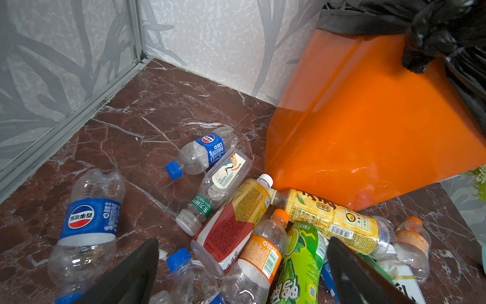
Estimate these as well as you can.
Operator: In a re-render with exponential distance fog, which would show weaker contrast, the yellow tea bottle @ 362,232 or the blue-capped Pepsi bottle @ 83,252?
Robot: The yellow tea bottle.
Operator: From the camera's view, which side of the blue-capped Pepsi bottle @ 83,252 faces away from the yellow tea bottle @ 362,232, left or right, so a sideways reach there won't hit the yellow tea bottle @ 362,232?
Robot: Left.
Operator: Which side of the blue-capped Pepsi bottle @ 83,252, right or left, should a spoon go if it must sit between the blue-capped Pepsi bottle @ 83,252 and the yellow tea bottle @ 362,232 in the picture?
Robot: Right.
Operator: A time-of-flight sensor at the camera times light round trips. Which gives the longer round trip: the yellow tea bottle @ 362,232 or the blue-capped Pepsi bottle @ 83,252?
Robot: The yellow tea bottle.
